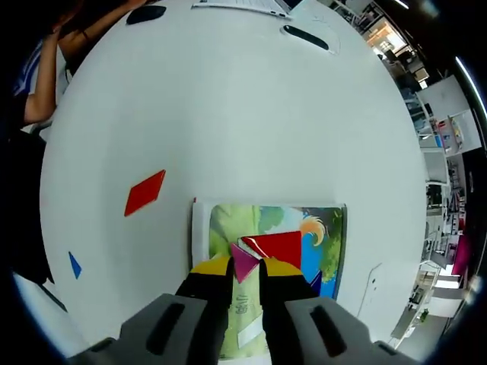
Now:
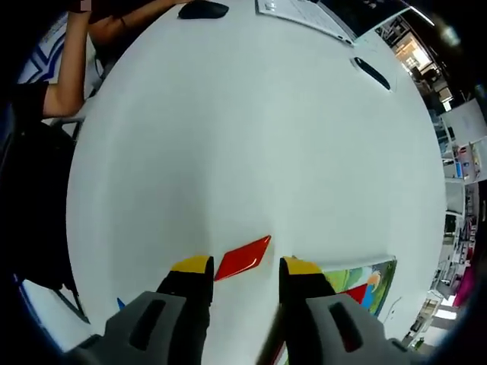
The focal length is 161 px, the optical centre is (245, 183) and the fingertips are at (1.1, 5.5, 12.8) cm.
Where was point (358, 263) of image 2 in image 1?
[280, 205]
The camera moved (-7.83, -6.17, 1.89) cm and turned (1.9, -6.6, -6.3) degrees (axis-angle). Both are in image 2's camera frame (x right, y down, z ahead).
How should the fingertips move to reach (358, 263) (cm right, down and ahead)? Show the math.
Same point in image 1: (280, 205)
Lens distortion: too large to triangulate
Estimated depth ≈ 13.9 cm
Right of the camera ≈ 13.4 cm
Down from the camera ≈ 9.5 cm
From the fingertips = (right, down, depth) - fingertips = (13.4, 9.5, 13.9) - (1.1, 5.5, 12.8) = (12.3, 4.0, 1.1) cm
Between the fingers? no
